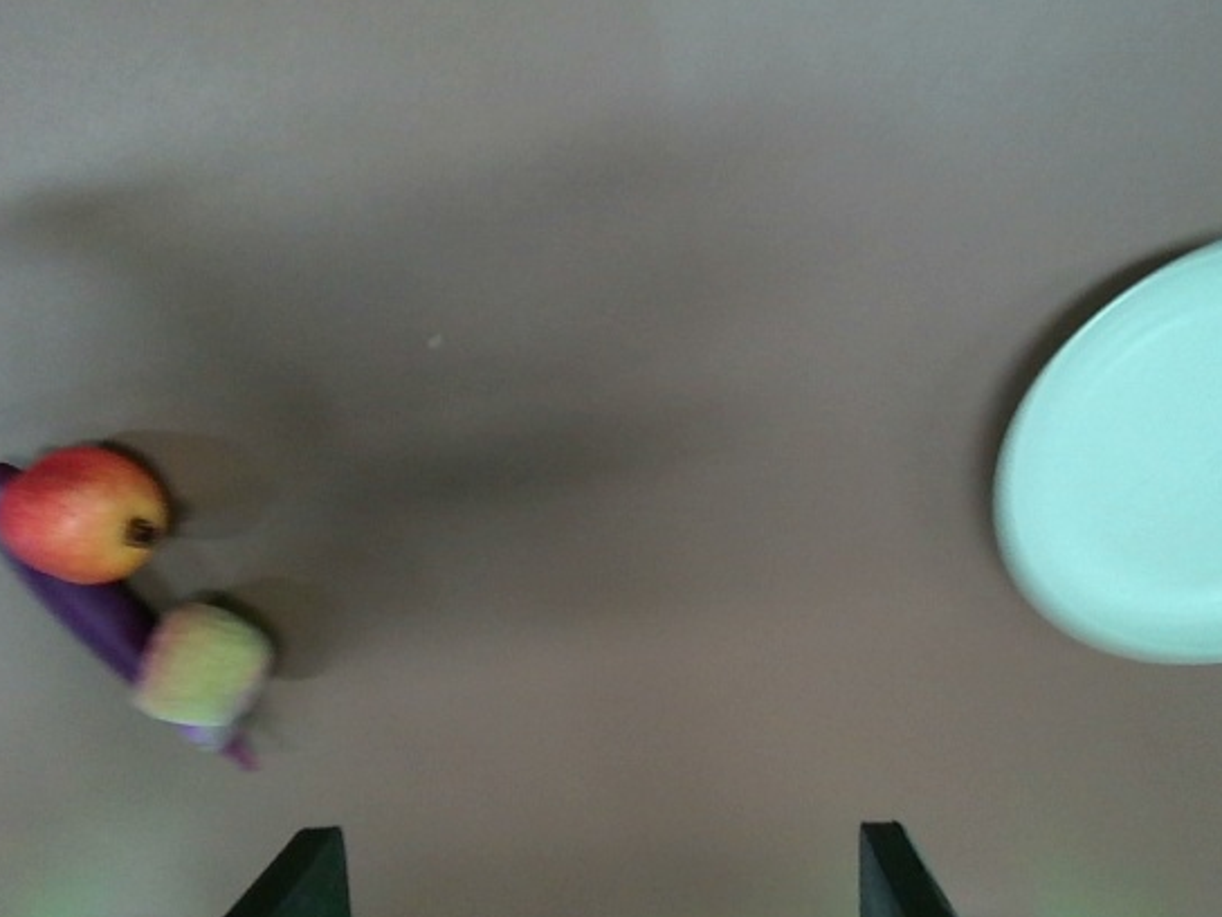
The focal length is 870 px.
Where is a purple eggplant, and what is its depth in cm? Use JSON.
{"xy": [104, 614], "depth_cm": 53.6}
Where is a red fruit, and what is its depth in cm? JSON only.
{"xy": [79, 518], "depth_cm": 46.7}
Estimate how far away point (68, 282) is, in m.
0.465
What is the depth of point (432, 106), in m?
0.402
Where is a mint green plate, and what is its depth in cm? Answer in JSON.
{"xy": [1187, 468], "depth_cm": 43.4}
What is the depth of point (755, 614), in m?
0.513
